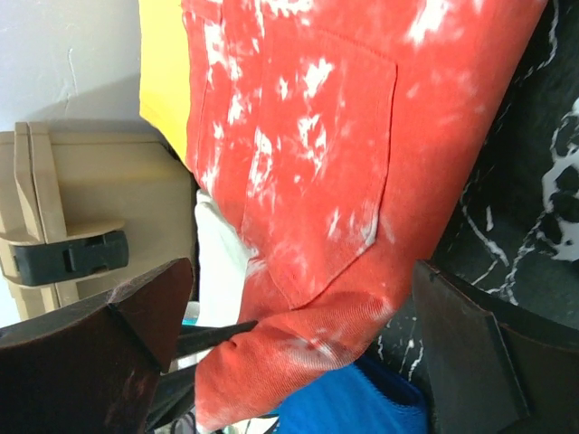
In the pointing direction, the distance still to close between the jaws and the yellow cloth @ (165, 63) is 34.8 cm.
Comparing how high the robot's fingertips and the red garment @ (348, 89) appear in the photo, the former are lower.
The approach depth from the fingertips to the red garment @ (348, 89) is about 8.6 cm.
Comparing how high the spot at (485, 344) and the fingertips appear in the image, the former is lower.
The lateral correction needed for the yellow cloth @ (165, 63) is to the left.
